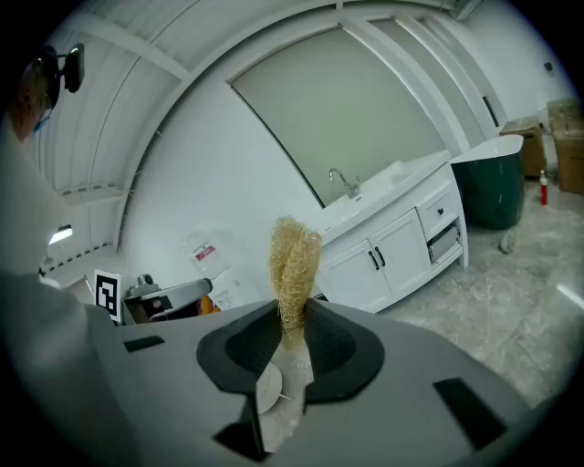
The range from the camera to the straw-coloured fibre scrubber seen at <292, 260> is 101 mm.
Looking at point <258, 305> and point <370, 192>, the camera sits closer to point <258, 305>.
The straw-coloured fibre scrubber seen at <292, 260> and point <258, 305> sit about 43 mm from each other.
